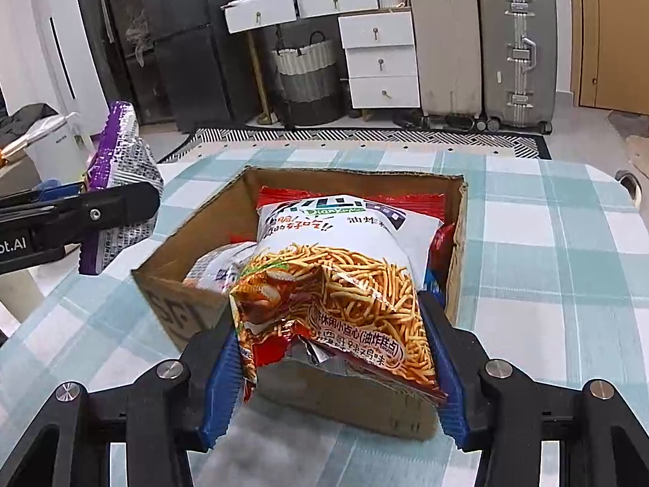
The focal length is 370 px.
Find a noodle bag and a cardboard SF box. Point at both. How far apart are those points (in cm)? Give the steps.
Noodle bag: pixel (334, 274), depth ≈ 9.6 cm
Cardboard SF box: pixel (353, 400), depth ≈ 20.4 cm
Offset across the image ≈ 10.1 cm
Depth offset = 20.4 − 9.6 = 10.8 cm
Total distance = √(offset across the image² + depth offset²) = √(10.1² + 10.8²) = 14.8 cm
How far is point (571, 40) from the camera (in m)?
1.823
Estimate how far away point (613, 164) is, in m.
1.351
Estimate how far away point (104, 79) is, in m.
2.898
